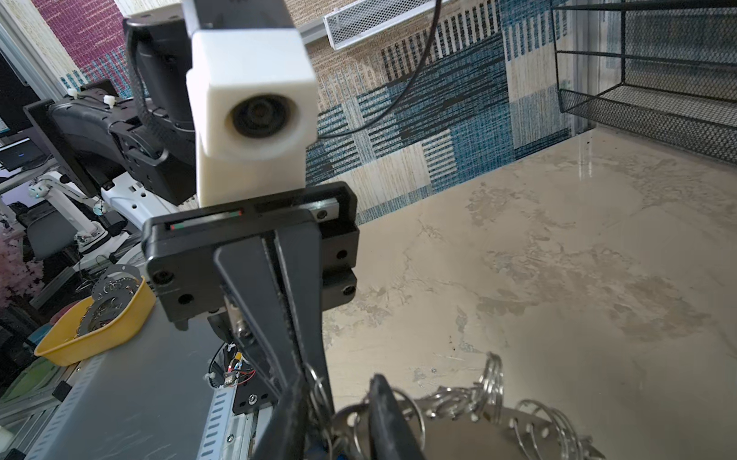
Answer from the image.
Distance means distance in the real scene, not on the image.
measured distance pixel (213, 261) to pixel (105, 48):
687 mm.
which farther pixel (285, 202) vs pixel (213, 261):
Pixel (285, 202).
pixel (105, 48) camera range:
526 mm.
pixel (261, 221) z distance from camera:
133 mm.
